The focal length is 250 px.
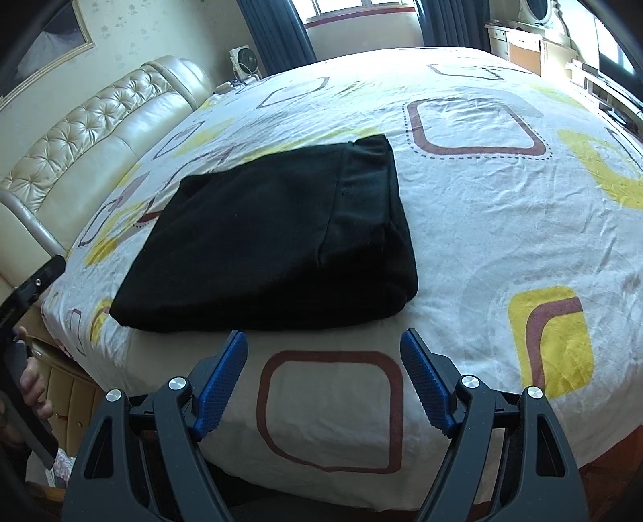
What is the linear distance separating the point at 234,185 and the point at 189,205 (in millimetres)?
72

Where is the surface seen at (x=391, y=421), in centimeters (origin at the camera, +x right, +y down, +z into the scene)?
(3.9, 9.0, 12.1)

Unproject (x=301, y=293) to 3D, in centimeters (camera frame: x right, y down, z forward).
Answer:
(-1.5, 1.5, 14.6)

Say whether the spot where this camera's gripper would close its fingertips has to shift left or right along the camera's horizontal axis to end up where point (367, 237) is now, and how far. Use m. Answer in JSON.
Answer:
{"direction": "right", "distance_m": 0.022}

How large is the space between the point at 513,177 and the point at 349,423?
0.929ft

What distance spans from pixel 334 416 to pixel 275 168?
223mm

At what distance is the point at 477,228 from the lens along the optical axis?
0.18 m

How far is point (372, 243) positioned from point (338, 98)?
51.1 centimetres

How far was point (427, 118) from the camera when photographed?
31.5cm

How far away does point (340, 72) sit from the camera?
0.69 meters

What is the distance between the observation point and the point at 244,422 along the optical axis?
0.14 metres

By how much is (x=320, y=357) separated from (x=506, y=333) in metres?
0.13

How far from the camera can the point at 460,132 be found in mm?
271

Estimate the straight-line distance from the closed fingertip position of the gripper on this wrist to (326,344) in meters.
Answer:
0.04

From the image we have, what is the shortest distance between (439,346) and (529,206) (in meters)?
0.17

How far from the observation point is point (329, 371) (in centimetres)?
15.0

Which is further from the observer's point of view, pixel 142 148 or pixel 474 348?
pixel 142 148

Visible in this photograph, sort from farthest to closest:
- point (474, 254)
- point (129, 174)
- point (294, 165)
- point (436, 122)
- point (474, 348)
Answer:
point (129, 174), point (436, 122), point (294, 165), point (474, 254), point (474, 348)

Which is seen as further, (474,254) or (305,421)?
(474,254)

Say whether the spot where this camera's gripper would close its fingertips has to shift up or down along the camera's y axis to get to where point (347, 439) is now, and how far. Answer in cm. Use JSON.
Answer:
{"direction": "down", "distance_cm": 6.8}

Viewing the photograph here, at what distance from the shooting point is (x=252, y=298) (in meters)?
0.15

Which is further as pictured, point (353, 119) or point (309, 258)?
point (353, 119)

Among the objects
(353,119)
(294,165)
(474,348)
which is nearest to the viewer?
(474,348)

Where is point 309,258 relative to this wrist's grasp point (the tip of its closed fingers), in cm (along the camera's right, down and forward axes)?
(-1.1, -4.2, 1.3)

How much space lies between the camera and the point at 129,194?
61.9cm

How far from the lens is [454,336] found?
0.461ft

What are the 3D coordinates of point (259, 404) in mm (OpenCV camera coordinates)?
(-46, 95, 148)
